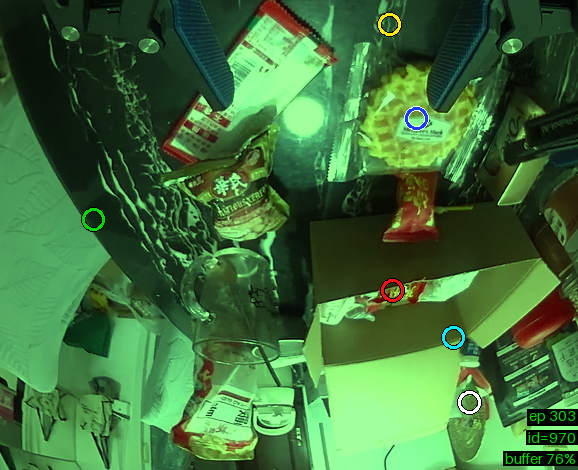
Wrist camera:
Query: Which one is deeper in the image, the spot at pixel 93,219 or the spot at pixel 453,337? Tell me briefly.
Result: The spot at pixel 453,337 is further away.
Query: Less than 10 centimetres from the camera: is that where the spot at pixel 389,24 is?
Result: No
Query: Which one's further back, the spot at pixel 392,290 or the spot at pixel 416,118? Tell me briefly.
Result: It's the spot at pixel 392,290.
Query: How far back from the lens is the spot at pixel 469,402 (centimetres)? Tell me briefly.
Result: The spot at pixel 469,402 sits about 59.3 centimetres away.
